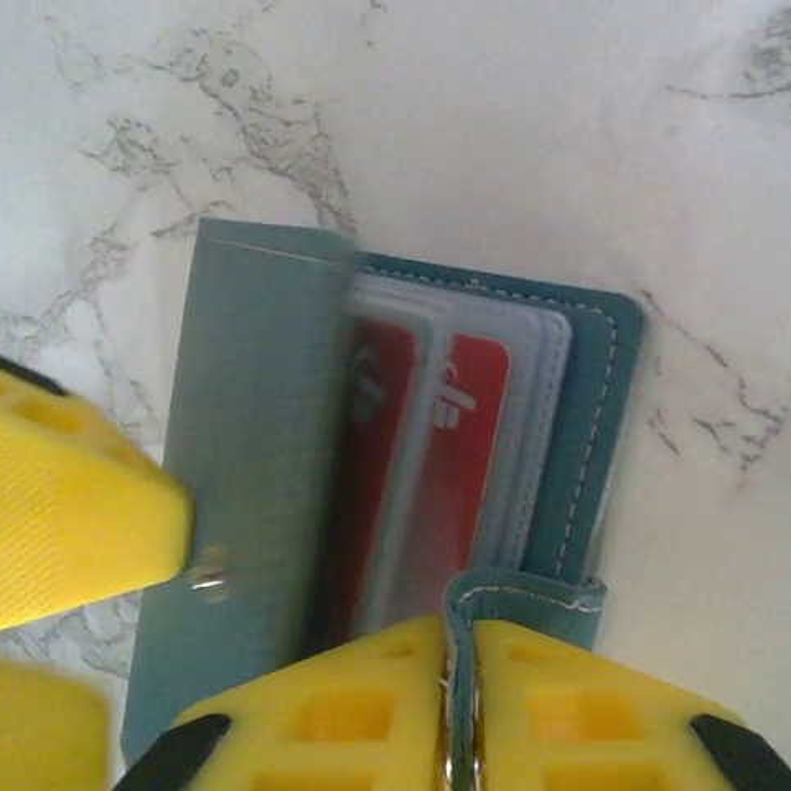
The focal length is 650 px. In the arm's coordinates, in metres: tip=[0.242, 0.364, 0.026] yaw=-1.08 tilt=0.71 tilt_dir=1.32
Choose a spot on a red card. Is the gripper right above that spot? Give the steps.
Red card: pixel (447, 510)
Where the gripper would land: (510, 625)
Gap right in the picture ≈ -0.007 m
Gap up in the picture ≈ 0.019 m
Picture right, in the arm's axes = (cos(yaw), sin(yaw)) = (cos(-1.08), sin(-1.08)) = (0.471, -0.882)
Picture up, in the arm's axes = (-sin(yaw), cos(yaw)) = (0.882, 0.471)
Move = gap right × picture right + gap up × picture up = -0.007 × (0.471, -0.882) + 0.019 × (0.882, 0.471) = (0.013, 0.015) m
Target = tip + move = (0.242, 0.364) + (0.013, 0.015) = (0.255, 0.379) m
Length of the move = √(0.013² + 0.015²) = 0.01985 m
Lined up (within 0.02 m)? 0.01985 < 0.02, so yes
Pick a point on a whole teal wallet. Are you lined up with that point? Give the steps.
Whole teal wallet: pixel (256, 402)
Where the gripper would land: (510, 625)
Gap right in the picture ≈ -0.032 m
Gap up in the picture ≈ 0.036 m
Picture right, in the arm's axes = (cos(yaw), sin(yaw)) = (cos(-1.08), sin(-1.08)) = (0.471, -0.882)
Picture up, in the arm's axes = (-sin(yaw), cos(yaw)) = (0.882, 0.471)
Move = gap right × picture right + gap up × picture up = -0.032 × (0.471, -0.882) + 0.036 × (0.882, 0.471) = (0.017, 0.045) m
Target = tip + move = (0.242, 0.364) + (0.017, 0.045) = (0.259, 0.409) m
Length of the move = √(0.017² + 0.045²) = 0.048 m
Lined up (within 0.02 m)? 0.048 ≥ 0.02, so no
